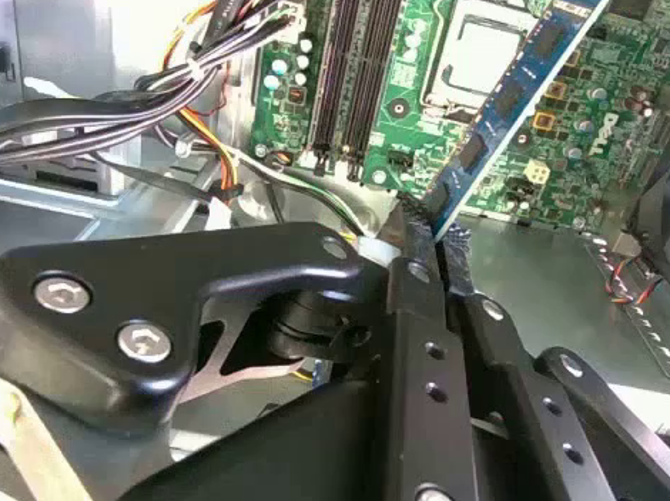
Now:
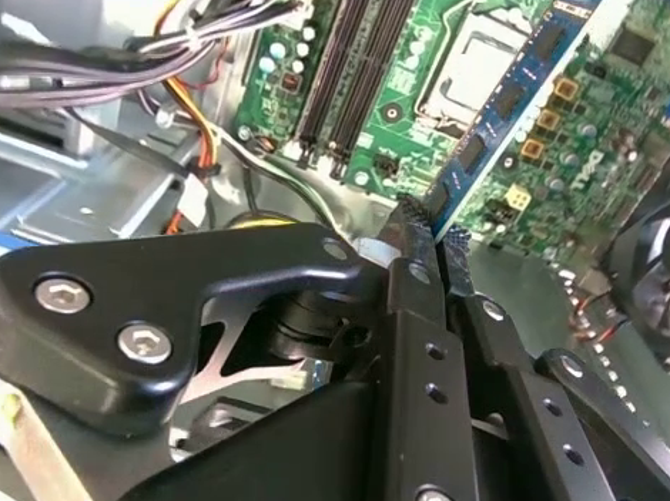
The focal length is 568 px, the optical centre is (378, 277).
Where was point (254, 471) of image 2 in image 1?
on the gripper
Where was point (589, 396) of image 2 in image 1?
on the gripper
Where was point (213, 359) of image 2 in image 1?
on the gripper
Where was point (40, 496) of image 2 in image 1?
on the gripper
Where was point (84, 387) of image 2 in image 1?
on the gripper
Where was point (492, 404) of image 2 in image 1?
on the gripper
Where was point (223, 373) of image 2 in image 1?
on the gripper
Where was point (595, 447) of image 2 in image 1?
on the gripper
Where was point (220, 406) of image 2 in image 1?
out of view
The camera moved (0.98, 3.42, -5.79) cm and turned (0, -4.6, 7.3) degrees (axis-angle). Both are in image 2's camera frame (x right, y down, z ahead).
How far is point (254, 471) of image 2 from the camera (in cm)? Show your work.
Same point in image 1: it moves with the camera, so can't triangulate
Estimated depth: about 6.6 cm
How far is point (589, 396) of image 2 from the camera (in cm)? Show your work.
Same point in image 1: it moves with the camera, so can't triangulate
Estimated depth: about 10.7 cm
